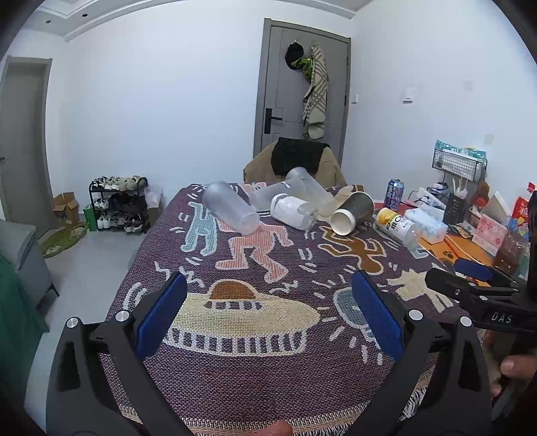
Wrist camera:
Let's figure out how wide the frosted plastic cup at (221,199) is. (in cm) Roughly 6.7 centimeters.
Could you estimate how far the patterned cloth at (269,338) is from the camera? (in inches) Roughly 8.8 inches.
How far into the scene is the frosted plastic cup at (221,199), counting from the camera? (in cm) Roughly 47.9 centimeters.
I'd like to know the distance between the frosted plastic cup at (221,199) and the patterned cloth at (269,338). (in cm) Roughly 33.8 centimeters.
